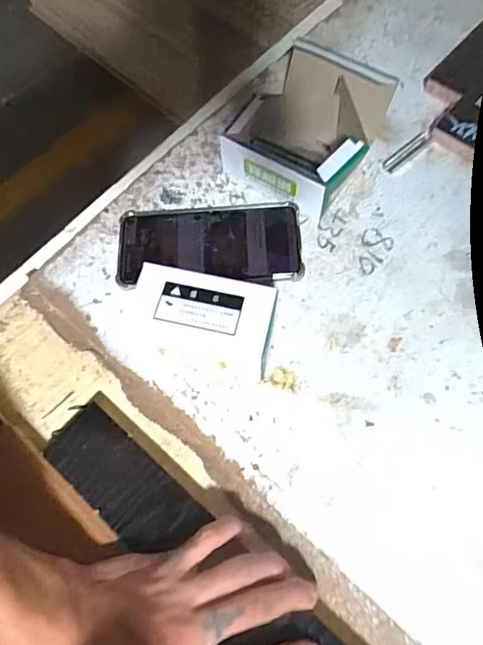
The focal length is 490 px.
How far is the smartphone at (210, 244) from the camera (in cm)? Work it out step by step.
Edges: (117, 253), (301, 244)
Physical span across the line of sight ≈ 16.6 cm
Span in pixels = √((301 − 117)² + (253 − 244)²) = 184 px
Depth = focal length × physical span ÷ span in pixels = 490 × 16.6 ÷ 184 = 44.2 cm
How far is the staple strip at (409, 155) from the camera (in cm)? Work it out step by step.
Edges: (384, 171), (430, 135)
Physical span across the line of sight ≈ 5.8 cm
Span in pixels = √((430 − 384)² + (171 − 135)²) = 58 px
Depth = focal length × physical span ÷ span in pixels = 490 × 5.8 ÷ 58 = 49.0 cm
